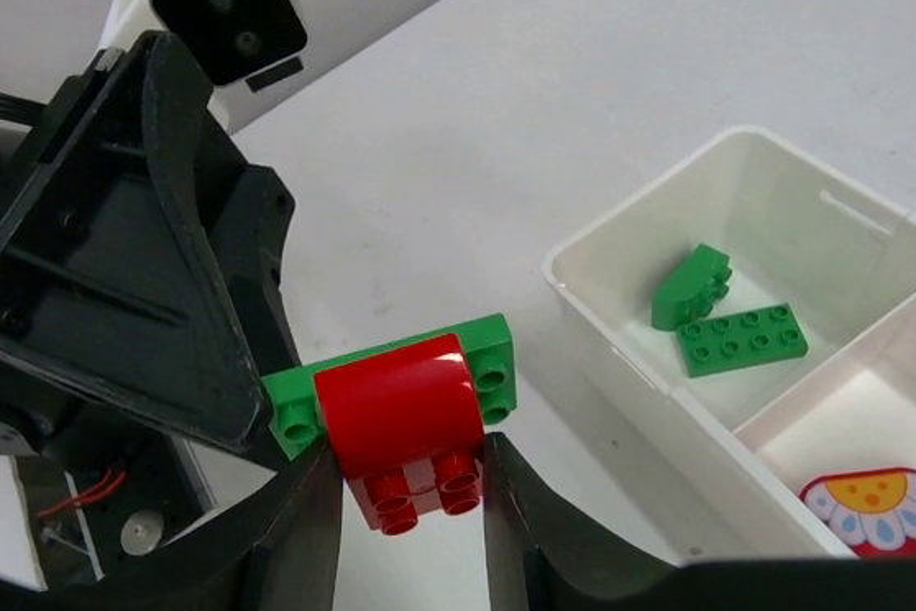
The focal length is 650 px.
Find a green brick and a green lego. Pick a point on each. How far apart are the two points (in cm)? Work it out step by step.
Green brick: pixel (687, 298), depth ≈ 35.6 cm
Green lego: pixel (759, 335), depth ≈ 35.6 cm
Difference across the image ≈ 4.5 cm
Depth difference = 35.6 - 35.6 = 0.0 cm
Straight-line distance = sqrt(difference across the image^2 + depth difference^2) = sqrt(4.5^2 + 0.0^2) = 4.5 cm
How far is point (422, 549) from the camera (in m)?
0.364
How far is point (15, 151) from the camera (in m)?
0.179
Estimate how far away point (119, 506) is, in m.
0.420
